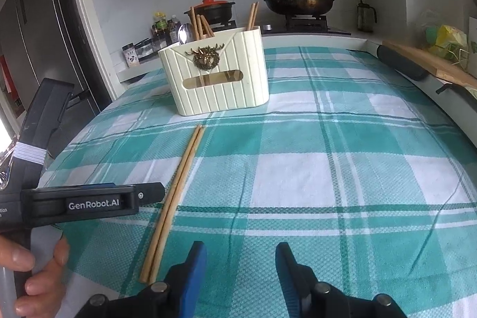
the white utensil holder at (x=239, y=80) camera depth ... 0.29 metres.
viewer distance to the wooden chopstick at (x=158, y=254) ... 0.17 metres.
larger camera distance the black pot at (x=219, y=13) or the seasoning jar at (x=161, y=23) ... The seasoning jar.
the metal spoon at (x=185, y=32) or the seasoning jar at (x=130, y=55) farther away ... The seasoning jar.
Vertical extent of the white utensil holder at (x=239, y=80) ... 0.12 metres.
